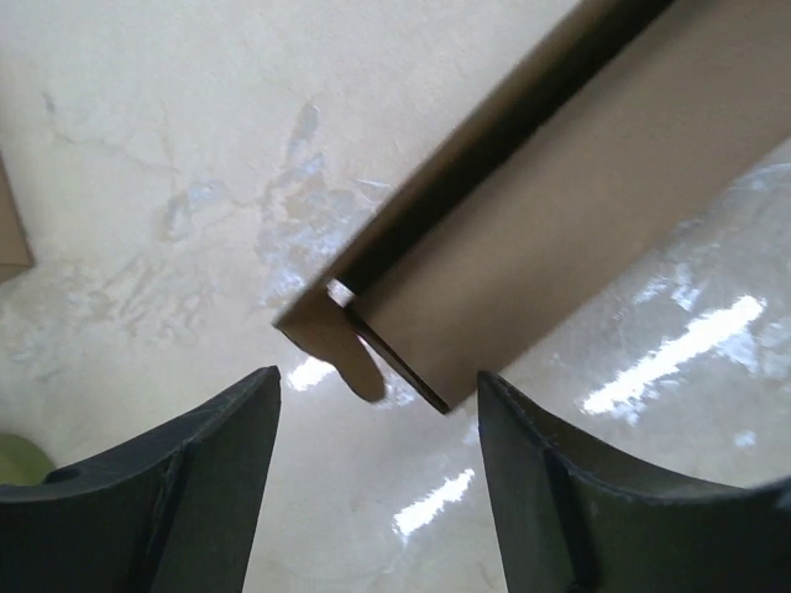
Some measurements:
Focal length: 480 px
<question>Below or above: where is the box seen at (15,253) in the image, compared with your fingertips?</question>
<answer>above</answer>
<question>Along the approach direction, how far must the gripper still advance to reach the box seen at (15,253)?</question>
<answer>approximately 15.2 centimeters</answer>
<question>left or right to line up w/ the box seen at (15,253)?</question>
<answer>left</answer>
